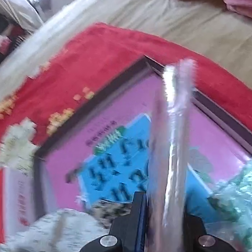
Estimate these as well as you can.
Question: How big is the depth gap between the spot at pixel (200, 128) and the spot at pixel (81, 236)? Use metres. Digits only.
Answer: 0.080

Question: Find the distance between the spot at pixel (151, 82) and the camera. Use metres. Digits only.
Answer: 0.298

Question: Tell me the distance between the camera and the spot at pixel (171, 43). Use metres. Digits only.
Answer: 0.328

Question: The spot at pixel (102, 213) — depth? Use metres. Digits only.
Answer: 0.165

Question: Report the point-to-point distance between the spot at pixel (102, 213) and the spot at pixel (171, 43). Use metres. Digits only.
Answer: 0.273

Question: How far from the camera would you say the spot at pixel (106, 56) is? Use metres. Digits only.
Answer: 0.447

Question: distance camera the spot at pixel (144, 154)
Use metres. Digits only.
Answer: 0.233

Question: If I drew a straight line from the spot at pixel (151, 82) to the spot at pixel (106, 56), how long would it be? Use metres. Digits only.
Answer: 0.187

